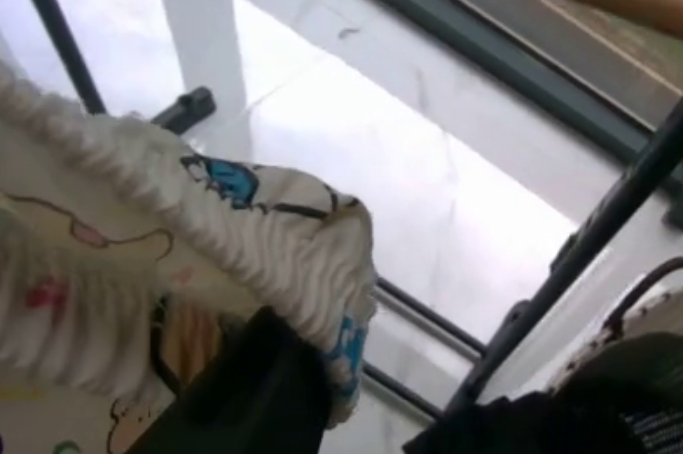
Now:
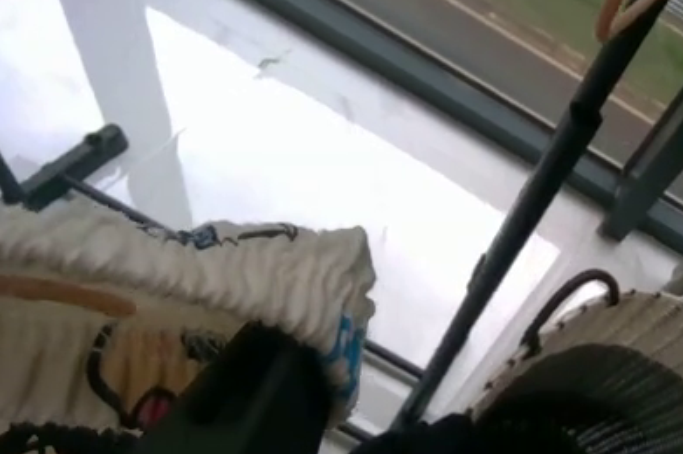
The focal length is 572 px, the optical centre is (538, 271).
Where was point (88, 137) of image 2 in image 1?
[180, 98]
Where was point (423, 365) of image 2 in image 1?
[486, 343]
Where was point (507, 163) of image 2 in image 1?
[574, 143]
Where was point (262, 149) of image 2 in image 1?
[339, 118]
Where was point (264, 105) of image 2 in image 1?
[342, 75]
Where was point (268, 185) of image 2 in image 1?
[343, 154]
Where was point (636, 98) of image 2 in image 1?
out of view
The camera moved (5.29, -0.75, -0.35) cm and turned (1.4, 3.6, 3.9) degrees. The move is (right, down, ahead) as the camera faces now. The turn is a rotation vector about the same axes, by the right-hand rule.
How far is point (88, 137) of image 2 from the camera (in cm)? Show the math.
In image 1: (180, 98)
Lens distortion: too large to triangulate
Depth ≈ 92.7 cm
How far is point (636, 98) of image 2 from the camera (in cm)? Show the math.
In image 1: out of view, so can't triangulate
Depth ≈ 115.4 cm
